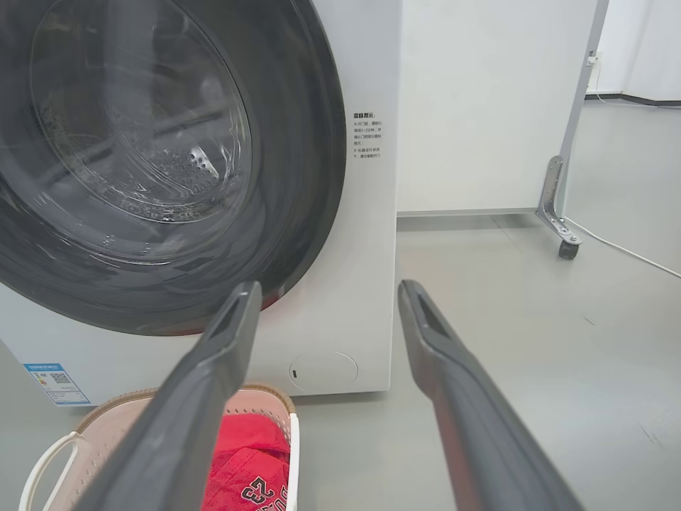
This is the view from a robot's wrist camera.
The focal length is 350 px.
Depth order question: does the basket near [122, 412] come after point [274, 87] going away from the camera?

Yep.

Depth order question: does point [440, 268] come after point [72, 108] going away from the camera?

Yep.

Depth order question: does point [344, 128] come after point [553, 113] going away from the camera?

Nope.

Depth order question: does point [438, 231] come after point [40, 245] going away from the camera?

Yep.

dist the basket near [122, 412] to point [553, 113]? No need to be exact. Don't use digits.

One hundred seventeen centimetres.

